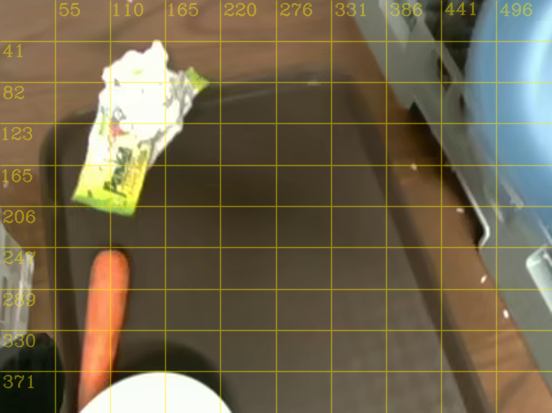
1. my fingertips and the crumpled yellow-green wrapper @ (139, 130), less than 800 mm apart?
Yes.
